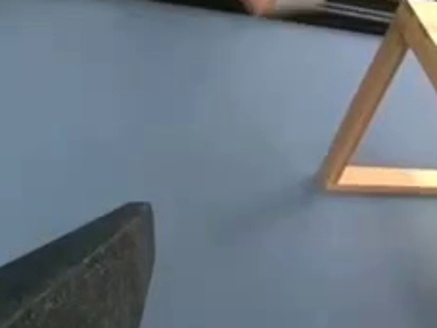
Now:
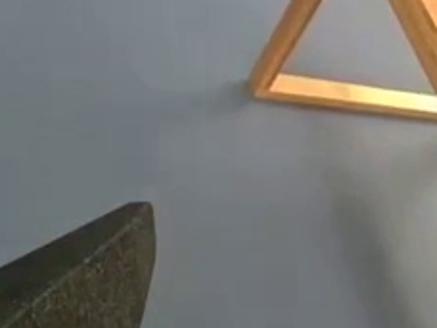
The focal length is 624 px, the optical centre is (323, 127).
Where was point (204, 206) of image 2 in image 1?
[286, 300]
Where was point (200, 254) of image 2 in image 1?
out of view
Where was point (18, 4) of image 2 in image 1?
[110, 124]
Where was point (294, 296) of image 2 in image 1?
out of view
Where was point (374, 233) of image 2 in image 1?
out of view
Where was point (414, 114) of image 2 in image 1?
out of view
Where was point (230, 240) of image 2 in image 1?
out of view
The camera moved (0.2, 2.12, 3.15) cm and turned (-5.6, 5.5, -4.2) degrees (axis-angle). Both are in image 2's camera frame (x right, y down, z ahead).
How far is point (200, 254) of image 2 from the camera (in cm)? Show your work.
In image 1: out of view, so can't triangulate
Depth ≈ 34.4 cm
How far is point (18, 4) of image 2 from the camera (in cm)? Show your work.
In image 1: (110, 124)
Lens distortion: small
Without the rotation = (110, 124) rotated by (5.6, -5.5, 4.2) degrees = (42, 43)
Parallax in y = 43 − 4 = 39 px
Pixels from centre = 43 − 127 = -84 px
Depth = (focal length × move down − pixels from centre × move ahead) / parallax = (624 × 2.12 − (-84) × 3.15) / 39 = (1322.88 − (-264.6)) / 39 = 1587.48 / 39 = 40.7 cm
